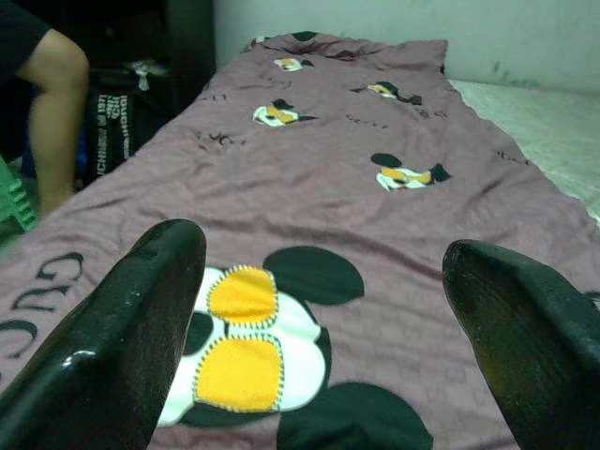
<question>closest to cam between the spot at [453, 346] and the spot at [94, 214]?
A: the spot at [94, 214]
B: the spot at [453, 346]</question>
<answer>B</answer>
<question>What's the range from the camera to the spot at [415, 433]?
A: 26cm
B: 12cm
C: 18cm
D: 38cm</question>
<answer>A</answer>
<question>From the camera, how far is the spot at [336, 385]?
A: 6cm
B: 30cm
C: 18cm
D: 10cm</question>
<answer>B</answer>
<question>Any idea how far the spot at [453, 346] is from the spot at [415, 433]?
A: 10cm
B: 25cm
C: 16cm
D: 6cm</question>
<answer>A</answer>
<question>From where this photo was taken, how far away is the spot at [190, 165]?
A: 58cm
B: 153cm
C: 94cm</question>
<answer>A</answer>
